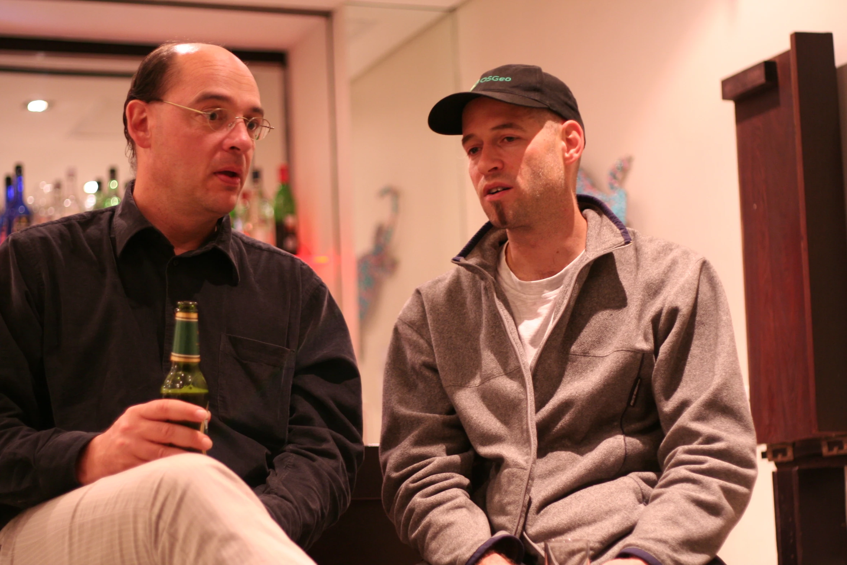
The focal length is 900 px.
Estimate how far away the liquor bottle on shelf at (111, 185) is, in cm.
420.7
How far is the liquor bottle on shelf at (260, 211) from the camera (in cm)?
453.5
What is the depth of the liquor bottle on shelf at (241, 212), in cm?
450.0
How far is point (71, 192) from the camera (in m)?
4.223
